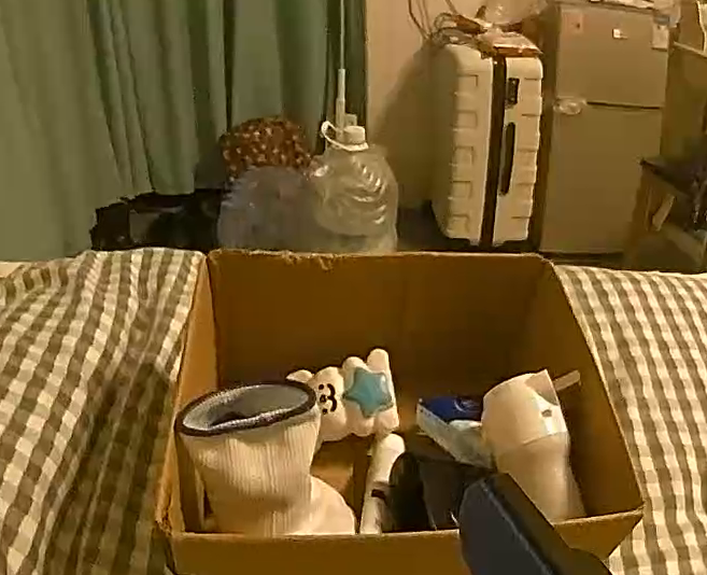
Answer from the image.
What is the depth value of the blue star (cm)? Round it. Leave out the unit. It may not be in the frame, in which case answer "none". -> 39
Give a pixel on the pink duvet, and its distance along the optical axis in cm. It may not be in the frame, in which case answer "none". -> none
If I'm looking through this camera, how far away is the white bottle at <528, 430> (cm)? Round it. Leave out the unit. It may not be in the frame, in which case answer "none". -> 33
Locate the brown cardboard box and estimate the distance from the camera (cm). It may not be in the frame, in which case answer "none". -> <353, 569>, 26 centimetres
